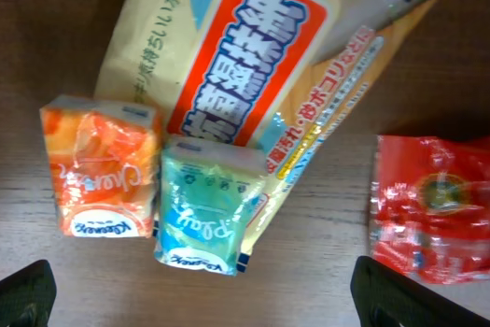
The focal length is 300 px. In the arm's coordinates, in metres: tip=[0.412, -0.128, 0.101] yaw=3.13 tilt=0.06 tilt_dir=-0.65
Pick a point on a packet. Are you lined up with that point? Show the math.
Packet: pixel (102, 134)
Where the gripper would land: (209, 192)
Offset right in the image ≈ -0.051 m
Offset up in the image ≈ 0.026 m
Image right, in the arm's axes = (cos(yaw), sin(yaw)) = (cos(3.13), sin(3.13)) = (-1.000, 0.012)
Image up, in the arm's axes = (-sin(yaw), cos(yaw)) = (-0.012, -1.000)
Move = offset right * image right + offset up * image up = -0.051 * (-1.000, 0.012) + 0.026 * (-0.012, -1.000) = (0.051, -0.027) m
Target = tip + move = (0.412, -0.128) + (0.051, -0.027) = (0.463, -0.155) m
Distance to move = sqrt(0.051^2 + (-0.027)^2) = 0.058 m
Lined up (within 0.02 m)? 0.058 >= 0.02, so no
